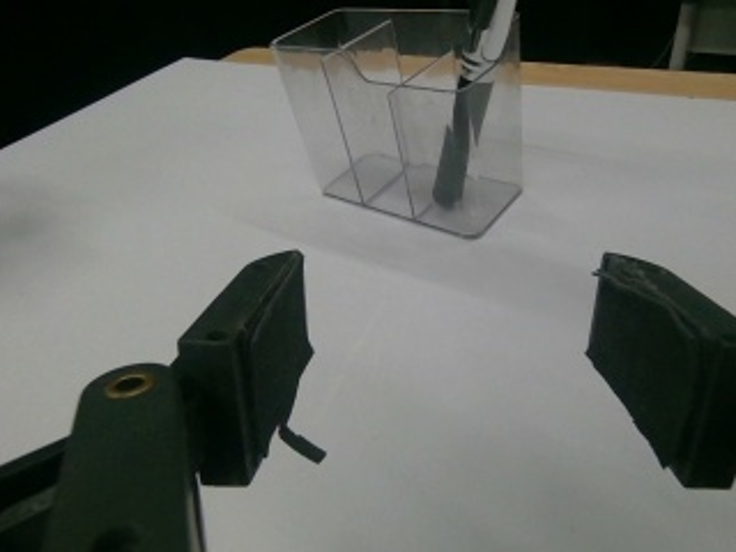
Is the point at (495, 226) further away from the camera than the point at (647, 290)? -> yes
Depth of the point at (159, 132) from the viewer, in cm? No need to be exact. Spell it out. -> fifty centimetres
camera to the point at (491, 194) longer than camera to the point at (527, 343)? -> yes
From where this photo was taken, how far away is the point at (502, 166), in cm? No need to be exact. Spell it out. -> twenty-seven centimetres
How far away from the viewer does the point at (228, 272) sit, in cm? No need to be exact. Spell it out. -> thirty centimetres
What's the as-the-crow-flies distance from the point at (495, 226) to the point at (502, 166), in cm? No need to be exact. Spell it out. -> three centimetres
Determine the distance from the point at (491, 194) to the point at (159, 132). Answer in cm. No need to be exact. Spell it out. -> thirty-six centimetres
